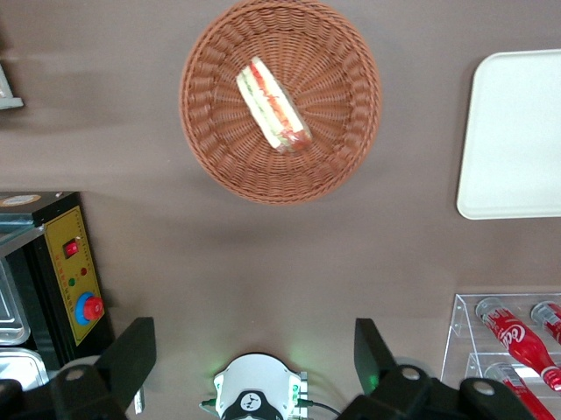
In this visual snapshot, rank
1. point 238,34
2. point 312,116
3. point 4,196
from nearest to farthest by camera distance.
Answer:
point 238,34, point 312,116, point 4,196

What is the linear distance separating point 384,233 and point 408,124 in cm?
19.3

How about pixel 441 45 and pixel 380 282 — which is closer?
pixel 441 45

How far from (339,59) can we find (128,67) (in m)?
0.328

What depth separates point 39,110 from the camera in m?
0.558

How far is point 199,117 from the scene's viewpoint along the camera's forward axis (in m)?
0.520

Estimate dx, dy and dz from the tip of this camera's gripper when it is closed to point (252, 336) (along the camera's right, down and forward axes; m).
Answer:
(-0.050, 0.202, 0.544)

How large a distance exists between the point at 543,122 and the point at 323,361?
59.9 centimetres

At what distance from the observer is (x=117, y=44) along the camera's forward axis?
0.519 metres

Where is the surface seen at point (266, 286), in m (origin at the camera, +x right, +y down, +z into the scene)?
(-0.031, 0.141, 0.664)

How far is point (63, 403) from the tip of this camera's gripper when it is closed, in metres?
0.086

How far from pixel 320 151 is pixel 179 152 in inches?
9.35

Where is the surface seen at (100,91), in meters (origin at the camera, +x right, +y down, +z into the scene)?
(-0.294, -0.199, 0.544)

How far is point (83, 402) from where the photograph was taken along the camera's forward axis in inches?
3.47

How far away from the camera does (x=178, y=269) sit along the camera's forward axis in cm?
65.7

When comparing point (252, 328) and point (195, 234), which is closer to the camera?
point (195, 234)

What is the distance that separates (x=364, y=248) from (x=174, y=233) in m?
0.352

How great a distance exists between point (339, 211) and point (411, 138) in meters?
0.169

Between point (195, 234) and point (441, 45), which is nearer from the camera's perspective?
point (441, 45)

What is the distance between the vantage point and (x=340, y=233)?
619mm

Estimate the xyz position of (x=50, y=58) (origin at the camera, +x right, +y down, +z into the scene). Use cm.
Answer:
(-36.4, -24.5, 52.9)

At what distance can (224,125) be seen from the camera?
54.7 centimetres

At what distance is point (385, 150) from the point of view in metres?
0.564

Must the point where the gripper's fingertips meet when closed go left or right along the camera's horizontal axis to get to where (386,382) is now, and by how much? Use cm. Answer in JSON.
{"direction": "right", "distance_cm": 4.3}

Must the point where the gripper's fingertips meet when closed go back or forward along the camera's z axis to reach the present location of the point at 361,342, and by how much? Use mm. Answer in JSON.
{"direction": "back", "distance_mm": 30}

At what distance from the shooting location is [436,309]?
0.671 meters

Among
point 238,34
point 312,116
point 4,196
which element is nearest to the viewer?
point 238,34
